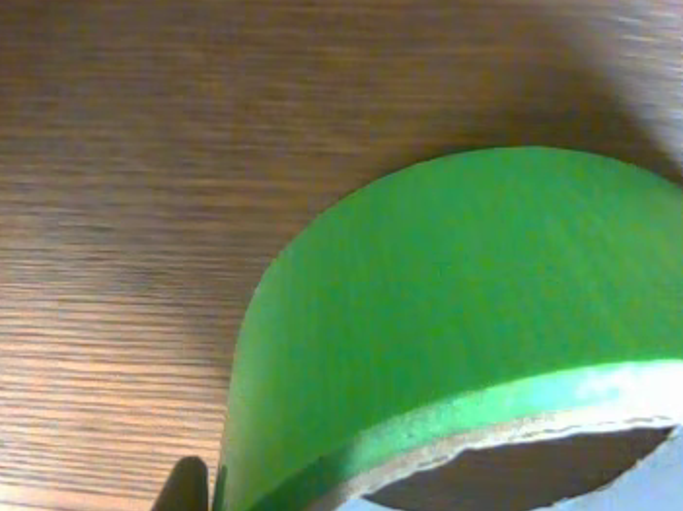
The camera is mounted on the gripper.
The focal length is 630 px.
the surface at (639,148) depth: 10.0 centimetres.
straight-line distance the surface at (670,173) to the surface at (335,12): 5.5 centimetres.
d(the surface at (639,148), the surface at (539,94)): 1.7 centimetres.
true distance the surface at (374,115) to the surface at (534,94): 2.2 centimetres.
